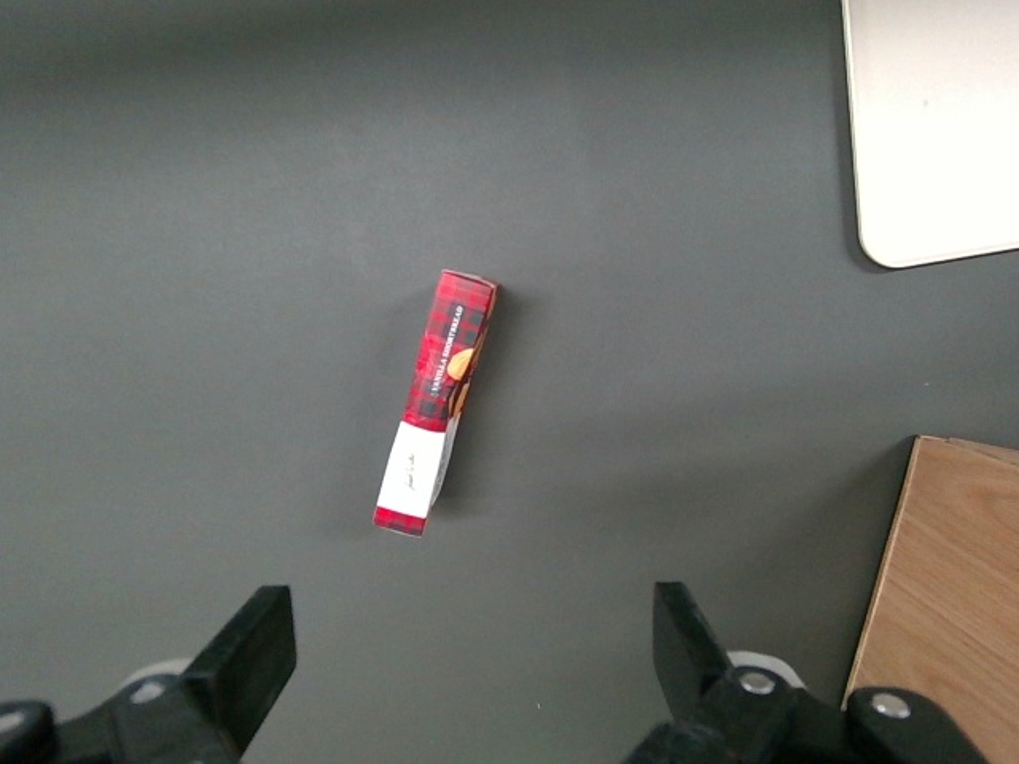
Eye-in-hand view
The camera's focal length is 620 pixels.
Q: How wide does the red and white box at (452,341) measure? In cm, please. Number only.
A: 4.2
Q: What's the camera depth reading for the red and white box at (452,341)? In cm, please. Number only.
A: 47.4
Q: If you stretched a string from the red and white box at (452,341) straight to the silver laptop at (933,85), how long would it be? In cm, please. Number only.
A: 46.2
